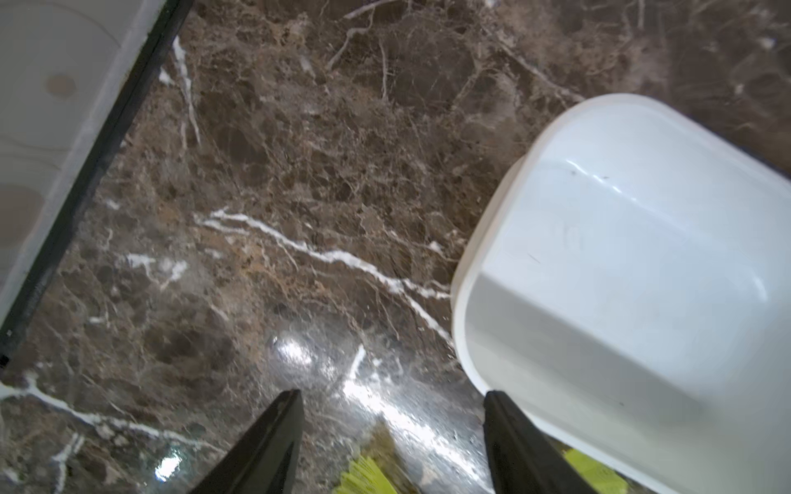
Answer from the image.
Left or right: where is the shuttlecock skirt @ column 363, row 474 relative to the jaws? My answer: left.
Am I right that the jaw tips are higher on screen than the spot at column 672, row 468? Yes.
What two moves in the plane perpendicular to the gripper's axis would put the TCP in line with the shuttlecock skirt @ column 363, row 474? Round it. You'd move 2 cm to the left and 16 cm down.
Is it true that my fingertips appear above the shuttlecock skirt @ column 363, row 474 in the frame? Yes.
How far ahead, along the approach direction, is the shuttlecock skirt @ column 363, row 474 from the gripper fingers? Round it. It's 6 cm.
